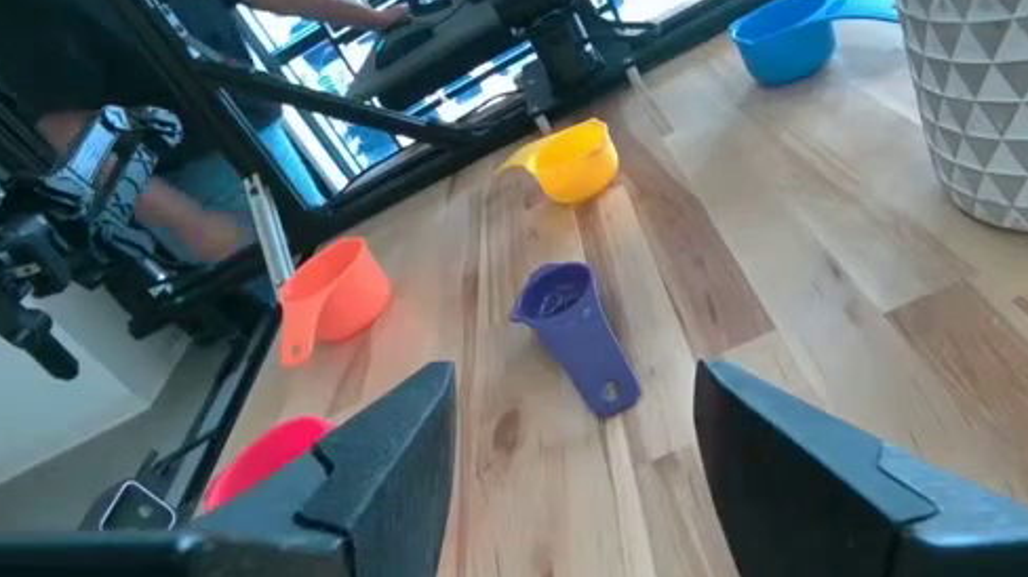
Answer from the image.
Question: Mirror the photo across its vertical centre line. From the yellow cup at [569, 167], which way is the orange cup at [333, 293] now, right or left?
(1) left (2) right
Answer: 2

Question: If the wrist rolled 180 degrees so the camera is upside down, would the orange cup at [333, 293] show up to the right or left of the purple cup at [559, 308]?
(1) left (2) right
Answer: 2

